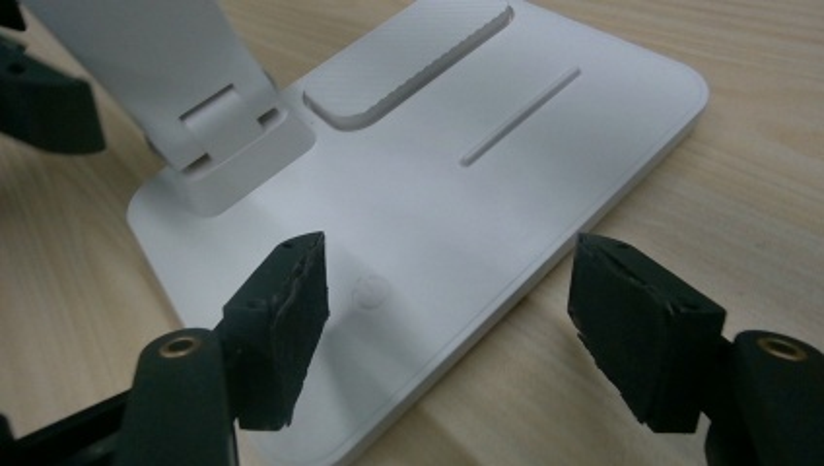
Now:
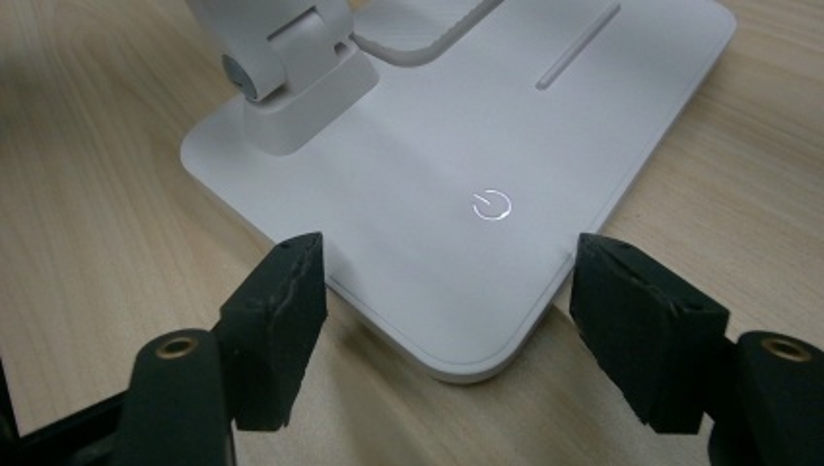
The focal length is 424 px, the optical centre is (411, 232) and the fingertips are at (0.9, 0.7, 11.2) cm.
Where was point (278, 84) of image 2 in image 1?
[199, 156]
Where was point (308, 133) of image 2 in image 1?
[236, 195]
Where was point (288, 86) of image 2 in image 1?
[210, 156]
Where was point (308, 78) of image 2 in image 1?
[230, 148]
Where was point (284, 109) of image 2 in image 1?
[208, 176]
